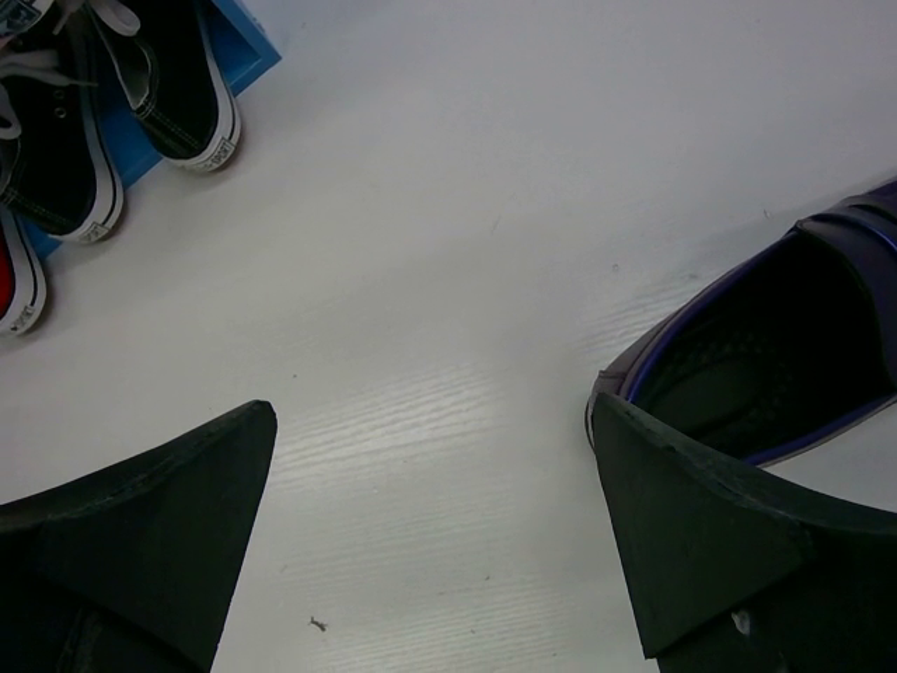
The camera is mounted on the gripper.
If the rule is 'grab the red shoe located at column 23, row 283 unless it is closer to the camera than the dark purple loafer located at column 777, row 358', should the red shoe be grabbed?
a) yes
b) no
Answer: a) yes
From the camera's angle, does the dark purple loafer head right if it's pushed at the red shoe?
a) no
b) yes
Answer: a) no
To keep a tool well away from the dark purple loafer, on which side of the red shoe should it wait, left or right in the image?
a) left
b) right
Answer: a) left
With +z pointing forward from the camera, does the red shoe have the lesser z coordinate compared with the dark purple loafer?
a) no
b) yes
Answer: a) no
